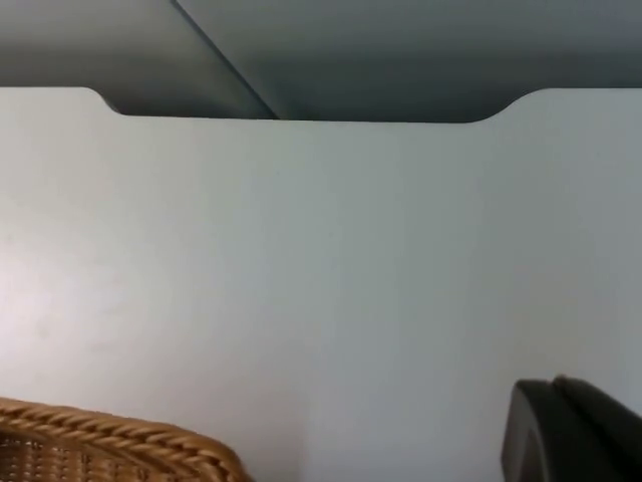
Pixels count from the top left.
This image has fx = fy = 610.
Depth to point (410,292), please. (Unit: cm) Roughly 46.4 cm from the viewpoint.
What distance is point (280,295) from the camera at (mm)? 501 mm.
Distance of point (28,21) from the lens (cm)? Point (28,21) sits about 60.9 cm away.
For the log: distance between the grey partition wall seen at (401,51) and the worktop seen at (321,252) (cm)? roughly 18.0 cm
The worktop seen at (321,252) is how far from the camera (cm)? The worktop seen at (321,252) sits about 49.8 cm away.
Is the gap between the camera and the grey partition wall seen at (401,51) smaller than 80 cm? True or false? true
